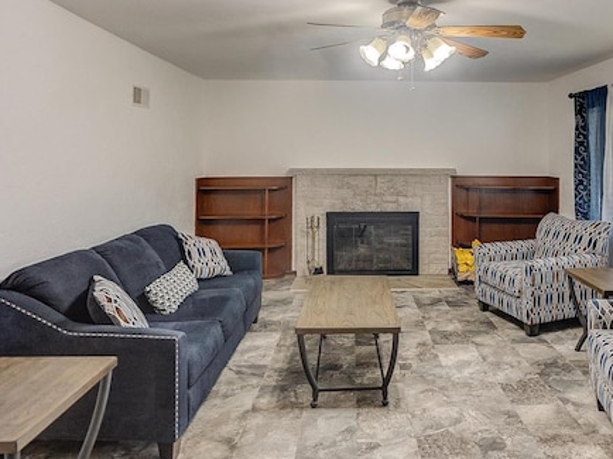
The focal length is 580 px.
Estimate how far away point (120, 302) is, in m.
2.961
